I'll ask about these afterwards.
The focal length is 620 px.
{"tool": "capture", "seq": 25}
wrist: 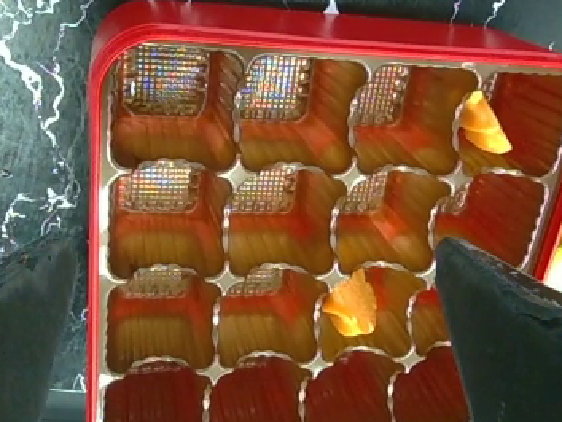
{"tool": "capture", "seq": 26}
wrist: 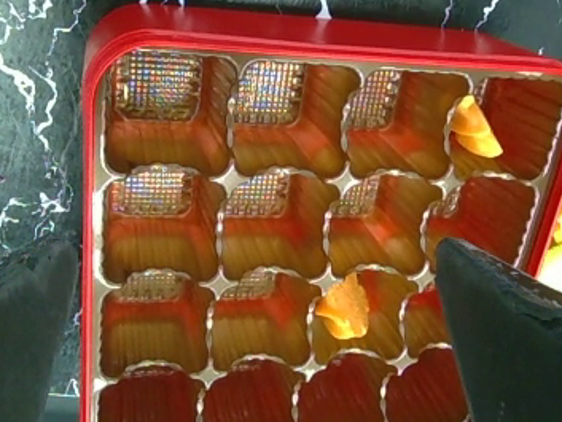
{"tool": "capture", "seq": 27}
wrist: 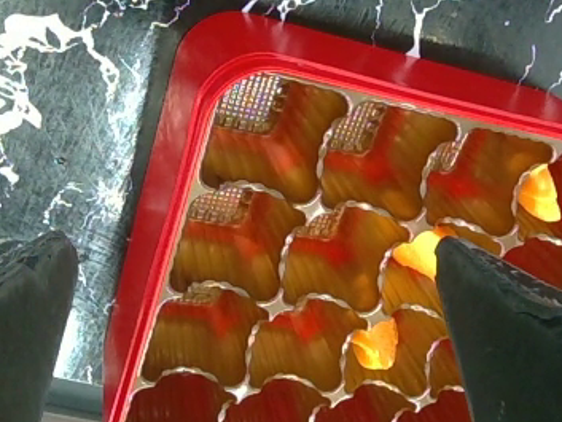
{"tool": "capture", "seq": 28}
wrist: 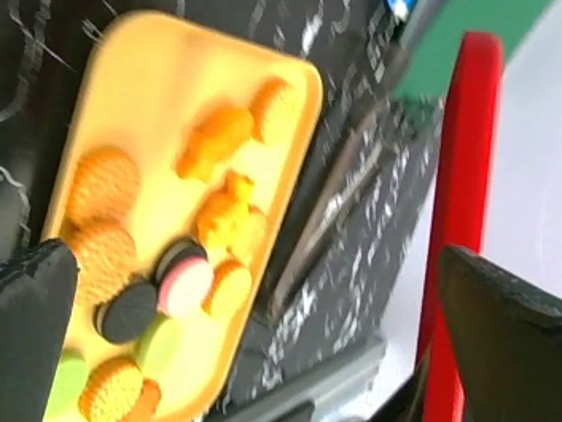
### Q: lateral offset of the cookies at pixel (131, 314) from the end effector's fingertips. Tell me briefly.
That's 8.5 cm left.

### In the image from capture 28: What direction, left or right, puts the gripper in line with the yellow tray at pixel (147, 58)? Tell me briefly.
Left, judging by the image.

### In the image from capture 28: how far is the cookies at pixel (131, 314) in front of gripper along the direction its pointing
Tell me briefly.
That'd be 10.2 cm.

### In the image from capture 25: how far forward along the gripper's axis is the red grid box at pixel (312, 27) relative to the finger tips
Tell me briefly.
9.7 cm along the approach axis.

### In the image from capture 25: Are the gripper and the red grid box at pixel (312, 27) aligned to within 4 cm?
Yes

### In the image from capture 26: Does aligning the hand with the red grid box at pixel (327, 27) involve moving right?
Yes

